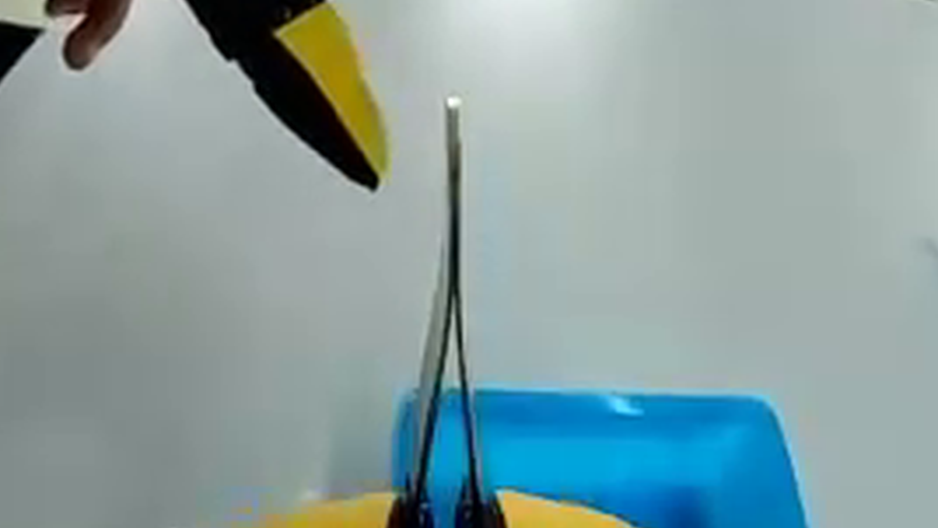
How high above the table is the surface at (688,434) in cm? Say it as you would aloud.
four centimetres
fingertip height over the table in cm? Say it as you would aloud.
eleven centimetres
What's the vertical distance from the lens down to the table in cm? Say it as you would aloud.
twenty-four centimetres
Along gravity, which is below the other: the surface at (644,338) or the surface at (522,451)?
the surface at (644,338)
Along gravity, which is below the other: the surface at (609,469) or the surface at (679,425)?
the surface at (609,469)
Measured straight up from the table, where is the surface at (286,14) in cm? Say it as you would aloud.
fifteen centimetres
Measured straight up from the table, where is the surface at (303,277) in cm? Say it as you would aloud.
zero centimetres
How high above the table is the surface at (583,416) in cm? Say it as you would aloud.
five centimetres
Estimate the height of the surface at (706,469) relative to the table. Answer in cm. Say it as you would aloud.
two centimetres
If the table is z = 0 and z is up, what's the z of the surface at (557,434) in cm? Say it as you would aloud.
four centimetres
